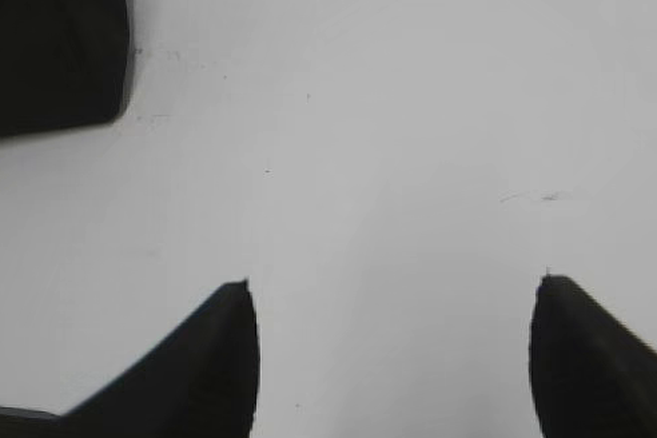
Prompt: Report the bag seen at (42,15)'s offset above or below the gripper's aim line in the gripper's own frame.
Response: 0.7 in up

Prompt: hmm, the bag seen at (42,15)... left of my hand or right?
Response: Left

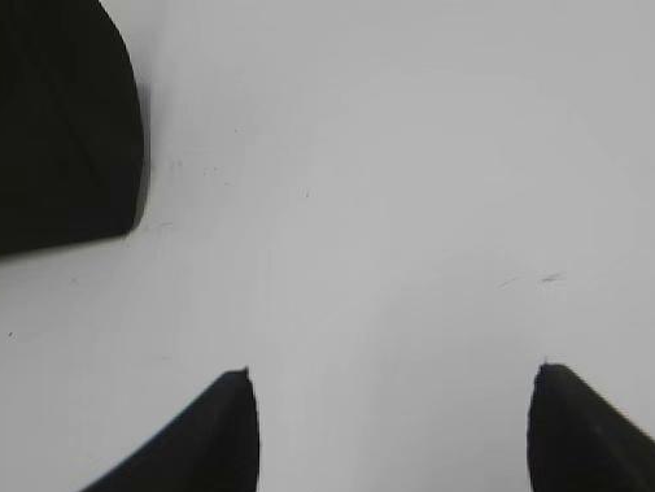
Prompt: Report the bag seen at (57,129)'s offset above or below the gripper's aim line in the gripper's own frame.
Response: 0.4 in up

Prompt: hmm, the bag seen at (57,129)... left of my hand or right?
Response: Left

